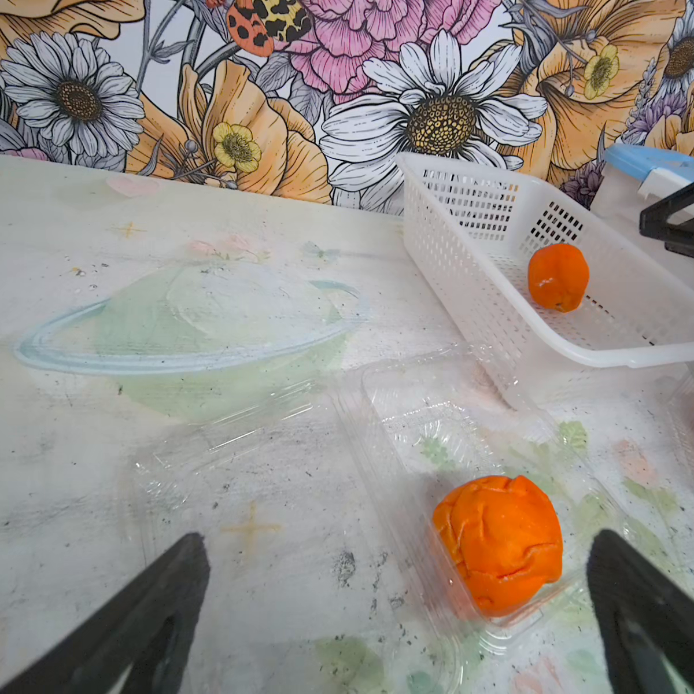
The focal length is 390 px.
[request] Is the orange at <498, 526> more than 3.4 cm wide, edge to edge?
A: No
B: Yes
[reply] B
[request] How far is it from the orange at <498, 526> over to the container at <482, 215>?
A: 43.7 cm
B: 11.7 cm
C: 22.7 cm
[reply] A
[request] What's the distance from my viewpoint to the orange at <498, 526>?
A: 20.3 cm
B: 42.1 cm
[reply] A
[request] the depth at the container at <482, 215>?
A: 55.3 cm
B: 29.0 cm
C: 105.6 cm
[reply] A
